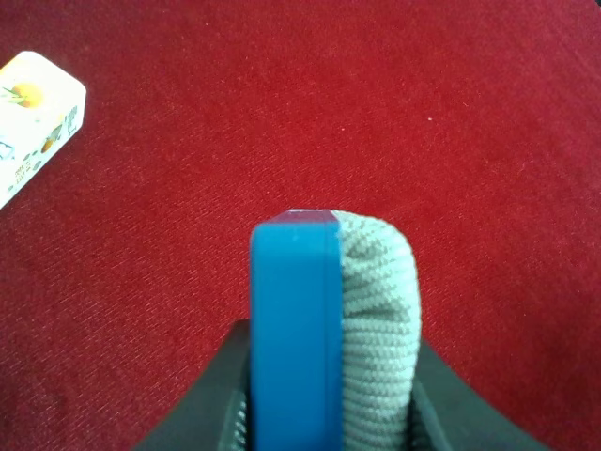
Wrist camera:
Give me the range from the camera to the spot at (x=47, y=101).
30.9 centimetres
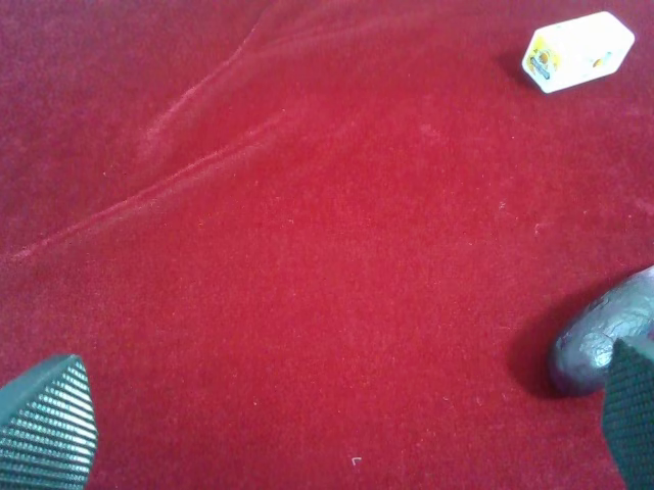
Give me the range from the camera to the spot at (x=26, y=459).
9.7 centimetres
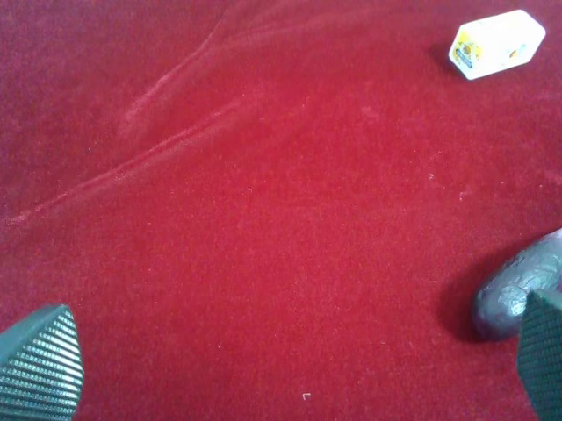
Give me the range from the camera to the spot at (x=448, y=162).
48.6 centimetres
